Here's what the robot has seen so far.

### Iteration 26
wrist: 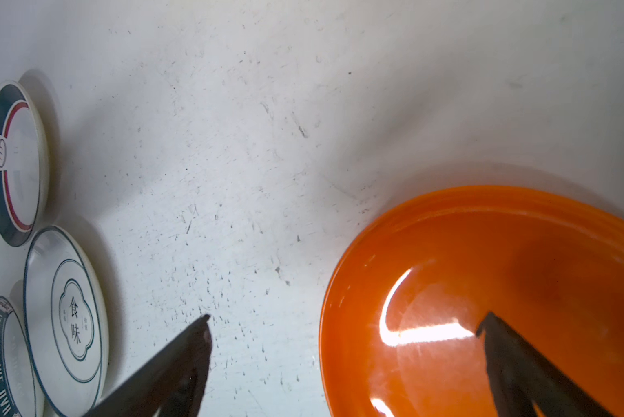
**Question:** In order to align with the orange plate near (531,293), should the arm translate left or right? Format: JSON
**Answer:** {"value": "right"}


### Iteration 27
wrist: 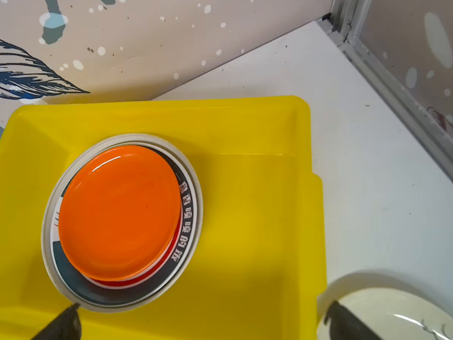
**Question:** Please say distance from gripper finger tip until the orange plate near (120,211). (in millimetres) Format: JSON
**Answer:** {"value_mm": 239}


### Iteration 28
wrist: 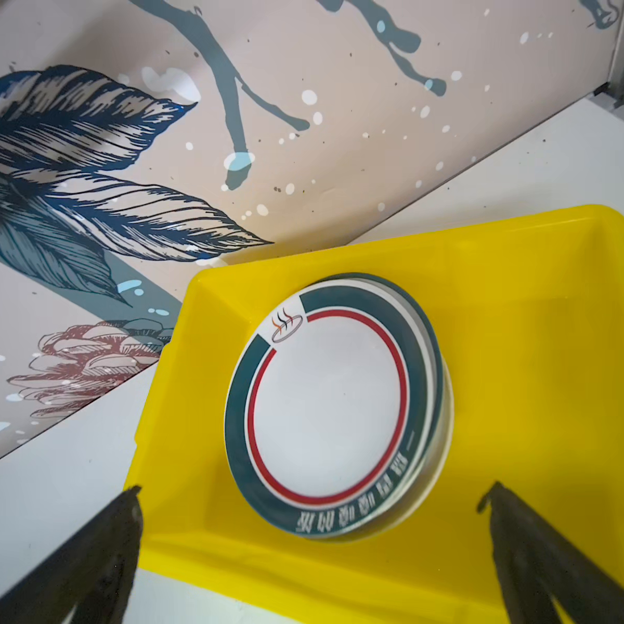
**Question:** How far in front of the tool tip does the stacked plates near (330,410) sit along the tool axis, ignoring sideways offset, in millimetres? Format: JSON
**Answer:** {"value_mm": 153}

